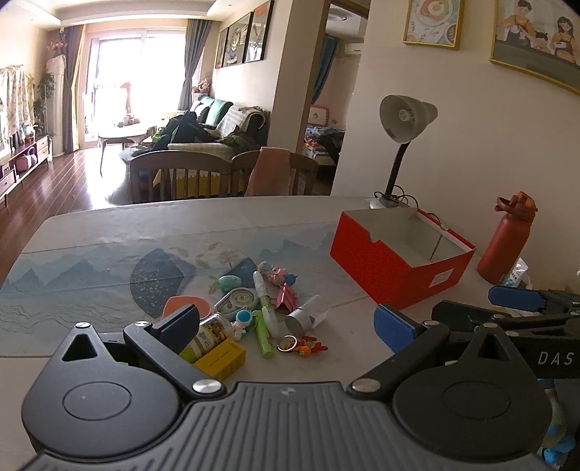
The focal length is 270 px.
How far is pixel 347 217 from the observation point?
0.534 metres

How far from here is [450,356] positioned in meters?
0.082

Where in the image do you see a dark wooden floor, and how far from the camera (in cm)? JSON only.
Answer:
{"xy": [64, 180], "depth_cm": 243.2}

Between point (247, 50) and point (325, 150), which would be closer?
point (247, 50)

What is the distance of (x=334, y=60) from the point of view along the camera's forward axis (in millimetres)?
4372

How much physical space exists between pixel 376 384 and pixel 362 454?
0.081 feet

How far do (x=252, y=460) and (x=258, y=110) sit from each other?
2.344 metres

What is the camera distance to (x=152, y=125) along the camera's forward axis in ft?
10.400

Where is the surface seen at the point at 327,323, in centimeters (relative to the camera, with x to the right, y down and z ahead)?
(6.5, 13.1, 42.3)

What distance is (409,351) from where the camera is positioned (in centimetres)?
7.5

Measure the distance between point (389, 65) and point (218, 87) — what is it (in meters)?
3.217

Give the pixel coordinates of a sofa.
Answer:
[224, 130]

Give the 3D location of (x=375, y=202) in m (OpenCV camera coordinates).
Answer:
(0.303, -0.139, 0.903)

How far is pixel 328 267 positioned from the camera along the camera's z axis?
0.562m

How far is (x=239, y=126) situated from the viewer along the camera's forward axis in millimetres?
2067

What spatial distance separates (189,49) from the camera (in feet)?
11.328

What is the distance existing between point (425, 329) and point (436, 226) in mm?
621

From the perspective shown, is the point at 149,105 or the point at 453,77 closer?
the point at 453,77

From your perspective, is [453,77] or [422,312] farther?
[453,77]

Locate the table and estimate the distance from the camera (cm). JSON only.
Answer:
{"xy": [108, 224], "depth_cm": 55.1}
